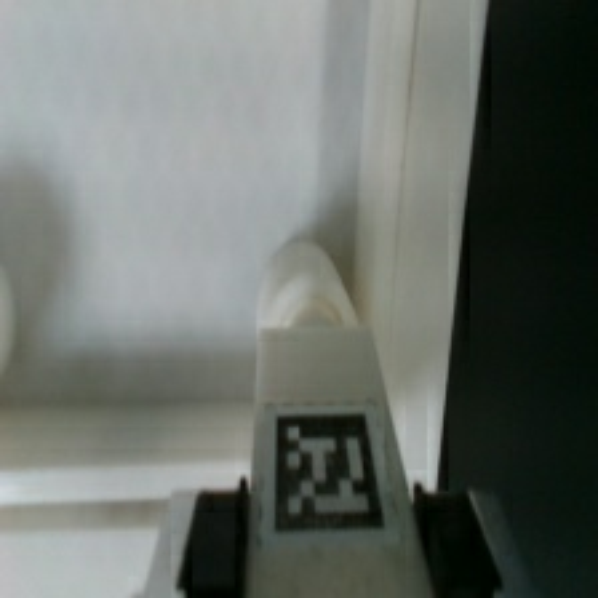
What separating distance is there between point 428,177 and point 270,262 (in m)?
0.055

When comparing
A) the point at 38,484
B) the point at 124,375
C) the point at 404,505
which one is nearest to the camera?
the point at 404,505

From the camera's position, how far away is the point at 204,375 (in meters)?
0.152

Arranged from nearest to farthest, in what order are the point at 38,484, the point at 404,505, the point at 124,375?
the point at 404,505
the point at 38,484
the point at 124,375

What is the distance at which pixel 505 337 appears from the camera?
167 millimetres

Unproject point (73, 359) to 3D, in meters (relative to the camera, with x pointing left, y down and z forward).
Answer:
(0.079, 0.013, 0.146)

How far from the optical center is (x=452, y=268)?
5.06 inches

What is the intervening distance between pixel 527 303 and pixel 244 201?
0.111 meters

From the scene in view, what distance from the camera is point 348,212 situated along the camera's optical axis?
5.85 inches

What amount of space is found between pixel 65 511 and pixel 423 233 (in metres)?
0.119

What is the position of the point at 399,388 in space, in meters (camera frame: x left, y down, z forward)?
(-0.030, 0.017, 0.134)

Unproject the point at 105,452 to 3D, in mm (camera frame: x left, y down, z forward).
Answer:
(62, 28, 132)

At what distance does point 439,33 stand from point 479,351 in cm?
7.9

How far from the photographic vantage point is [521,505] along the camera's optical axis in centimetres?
18.1

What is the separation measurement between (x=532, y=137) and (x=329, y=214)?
7.7 centimetres

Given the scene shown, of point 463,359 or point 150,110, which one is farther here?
point 463,359

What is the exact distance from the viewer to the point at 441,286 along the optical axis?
0.129 m

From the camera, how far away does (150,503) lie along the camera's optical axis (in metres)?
0.132

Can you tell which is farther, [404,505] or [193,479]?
[193,479]

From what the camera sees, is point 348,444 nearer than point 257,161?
Yes

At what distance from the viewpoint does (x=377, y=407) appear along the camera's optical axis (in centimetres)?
8.7

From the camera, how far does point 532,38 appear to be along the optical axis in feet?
0.488

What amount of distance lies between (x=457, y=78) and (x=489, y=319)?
0.067 meters
